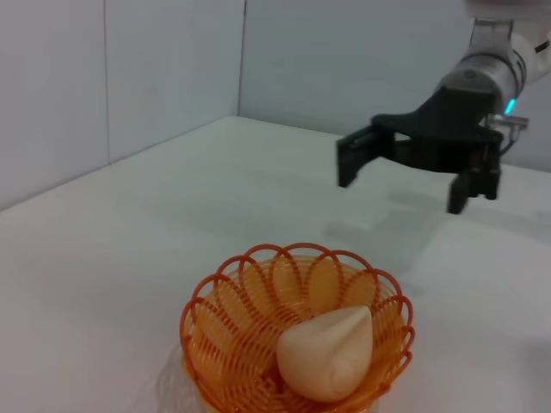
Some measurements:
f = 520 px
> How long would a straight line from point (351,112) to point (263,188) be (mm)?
338
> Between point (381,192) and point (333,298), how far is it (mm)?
321
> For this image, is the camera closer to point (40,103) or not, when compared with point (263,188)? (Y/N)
Y
